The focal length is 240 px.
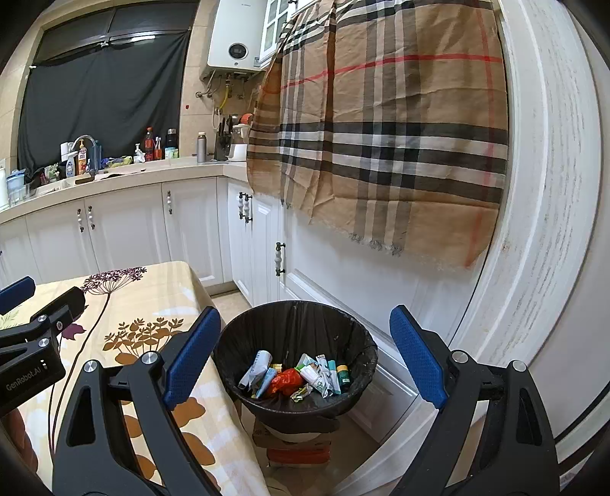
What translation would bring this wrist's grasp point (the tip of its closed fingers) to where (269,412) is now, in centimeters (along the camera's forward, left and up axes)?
(12.3, 5.0, -18.5)

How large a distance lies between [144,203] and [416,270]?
3.803ft

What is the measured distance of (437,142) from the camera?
0.263 m

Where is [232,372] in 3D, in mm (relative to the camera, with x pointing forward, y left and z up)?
(383, 140, -240)

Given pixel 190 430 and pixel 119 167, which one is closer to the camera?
pixel 190 430

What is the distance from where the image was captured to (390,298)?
43.4 centimetres

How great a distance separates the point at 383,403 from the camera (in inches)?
19.15

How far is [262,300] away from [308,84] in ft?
2.805

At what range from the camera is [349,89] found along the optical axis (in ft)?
1.111

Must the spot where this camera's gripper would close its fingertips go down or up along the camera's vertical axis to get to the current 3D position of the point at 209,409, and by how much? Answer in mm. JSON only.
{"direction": "down", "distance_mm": 129}

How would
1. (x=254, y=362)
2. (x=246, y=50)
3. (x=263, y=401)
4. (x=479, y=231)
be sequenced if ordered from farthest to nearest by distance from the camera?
(x=246, y=50) → (x=254, y=362) → (x=263, y=401) → (x=479, y=231)

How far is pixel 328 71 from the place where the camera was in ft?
1.178

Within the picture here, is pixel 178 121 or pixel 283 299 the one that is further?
pixel 178 121

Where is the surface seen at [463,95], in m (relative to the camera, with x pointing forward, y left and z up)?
(0.209, -0.206, 0.197)

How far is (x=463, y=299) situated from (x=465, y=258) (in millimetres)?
77

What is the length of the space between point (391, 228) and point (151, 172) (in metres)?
1.065

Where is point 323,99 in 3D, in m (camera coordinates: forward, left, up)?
(0.387, -0.033, 0.281)

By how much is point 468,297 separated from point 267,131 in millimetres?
613

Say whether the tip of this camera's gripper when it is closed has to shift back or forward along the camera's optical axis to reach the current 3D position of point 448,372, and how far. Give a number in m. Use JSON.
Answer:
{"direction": "back", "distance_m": 0.064}

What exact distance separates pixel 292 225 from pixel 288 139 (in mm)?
254

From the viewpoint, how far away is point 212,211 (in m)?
1.170

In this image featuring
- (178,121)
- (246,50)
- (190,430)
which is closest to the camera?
(190,430)

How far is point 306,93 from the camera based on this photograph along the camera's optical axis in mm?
438

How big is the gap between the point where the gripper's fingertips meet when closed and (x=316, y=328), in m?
0.375

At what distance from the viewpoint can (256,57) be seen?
1.146 m

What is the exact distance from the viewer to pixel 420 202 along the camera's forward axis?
309 millimetres

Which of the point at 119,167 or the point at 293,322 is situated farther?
the point at 119,167
